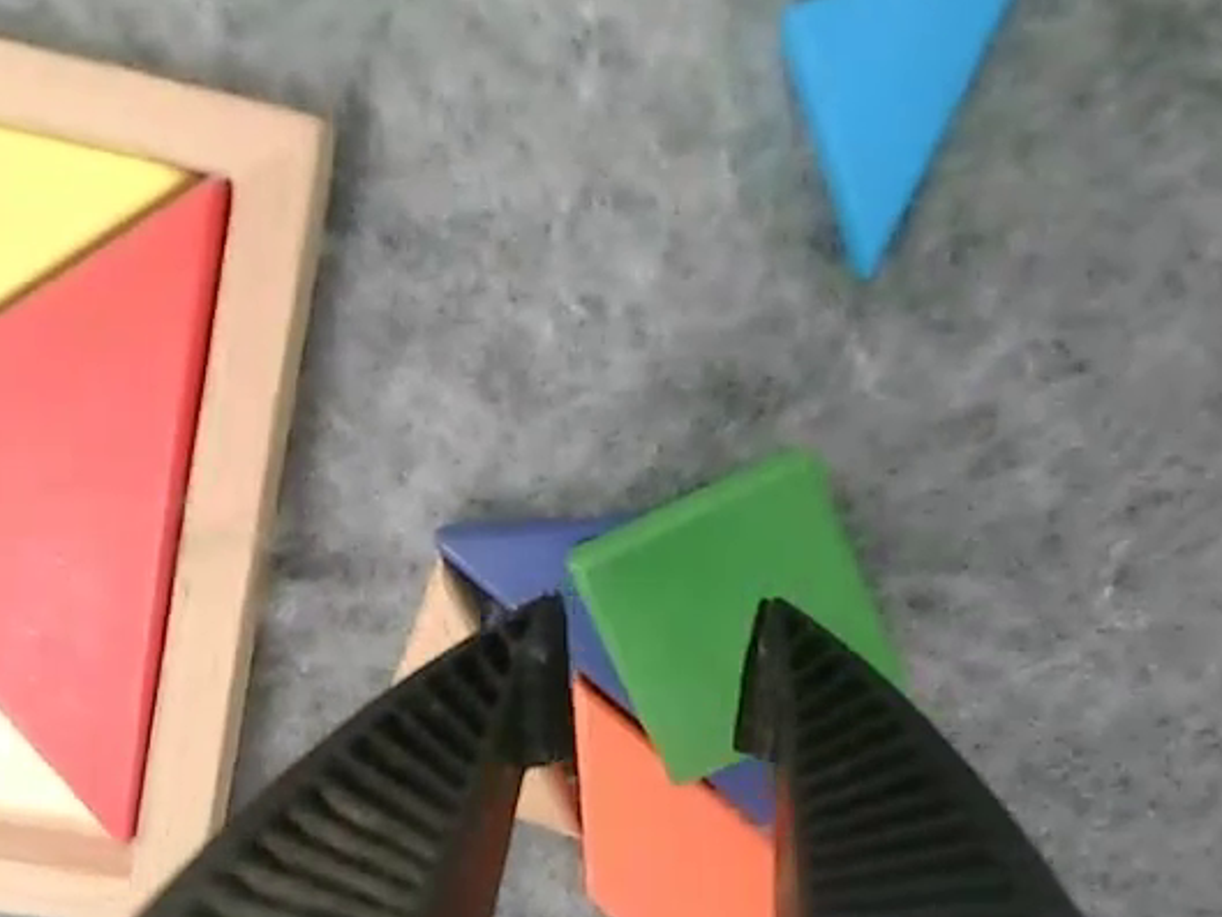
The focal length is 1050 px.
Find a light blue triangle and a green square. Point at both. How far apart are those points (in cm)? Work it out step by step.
Light blue triangle: at (906, 56), depth ≈ 13.1 cm
Green square: at (733, 594), depth ≈ 14.2 cm
Offset in the image plane ≈ 7.1 cm
Depth offset = 14.2 − 13.1 = 1.1 cm
Straight-line distance = √(offset in the image plane² + depth offset²) = √(7.1² + 1.1²) = 7.2 cm
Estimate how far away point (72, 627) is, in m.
0.144
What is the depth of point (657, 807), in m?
0.156
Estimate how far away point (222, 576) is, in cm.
14.4
